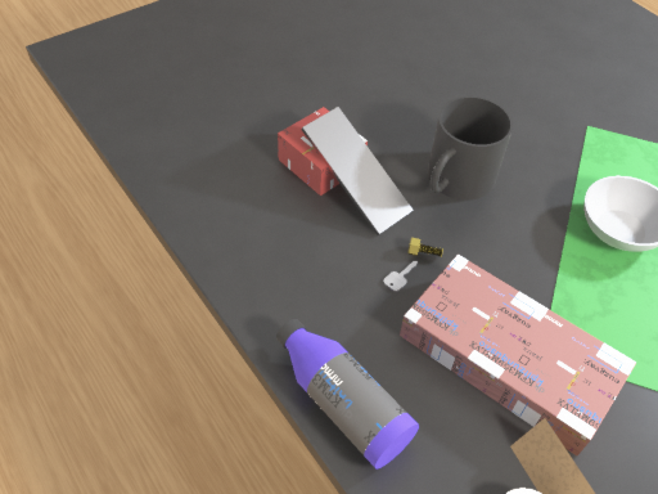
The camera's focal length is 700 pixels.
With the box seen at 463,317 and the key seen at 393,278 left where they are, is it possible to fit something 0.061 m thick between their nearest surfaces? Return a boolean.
False
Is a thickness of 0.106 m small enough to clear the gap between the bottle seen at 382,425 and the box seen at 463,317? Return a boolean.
False
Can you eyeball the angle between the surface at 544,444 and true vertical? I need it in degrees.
31
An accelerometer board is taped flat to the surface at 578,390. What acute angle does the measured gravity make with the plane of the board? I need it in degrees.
90
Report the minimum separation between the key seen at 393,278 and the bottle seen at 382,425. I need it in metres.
0.112
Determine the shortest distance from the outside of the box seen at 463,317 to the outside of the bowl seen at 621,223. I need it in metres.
0.136
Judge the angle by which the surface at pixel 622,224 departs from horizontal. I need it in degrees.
0
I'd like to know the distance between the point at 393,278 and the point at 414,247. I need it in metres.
0.045
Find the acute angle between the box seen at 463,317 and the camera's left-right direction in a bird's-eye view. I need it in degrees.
39
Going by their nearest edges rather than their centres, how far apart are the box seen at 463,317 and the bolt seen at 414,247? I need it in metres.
0.023
